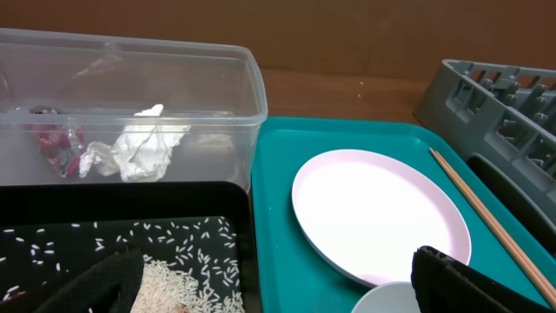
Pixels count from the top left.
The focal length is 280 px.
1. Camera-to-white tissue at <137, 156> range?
25.7 cm.
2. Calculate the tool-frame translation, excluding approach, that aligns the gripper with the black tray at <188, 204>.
Left: 8.7 cm, then down: 8.7 cm.
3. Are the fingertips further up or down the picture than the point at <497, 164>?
Down.
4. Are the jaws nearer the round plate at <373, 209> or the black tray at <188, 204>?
The black tray.
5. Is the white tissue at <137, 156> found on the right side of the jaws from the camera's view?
No.
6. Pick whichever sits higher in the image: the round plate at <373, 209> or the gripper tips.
The round plate at <373, 209>.
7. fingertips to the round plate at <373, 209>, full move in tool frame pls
Right: 10.8 cm, then down: 12.3 cm, then forward: 19.2 cm.
